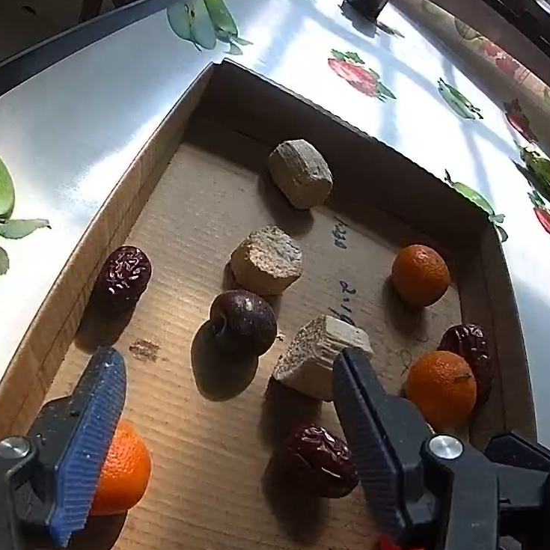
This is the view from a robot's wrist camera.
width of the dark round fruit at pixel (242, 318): 2.4 cm
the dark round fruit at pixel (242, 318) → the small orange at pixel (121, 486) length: 7.4 cm
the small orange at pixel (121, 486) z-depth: 11.2 cm
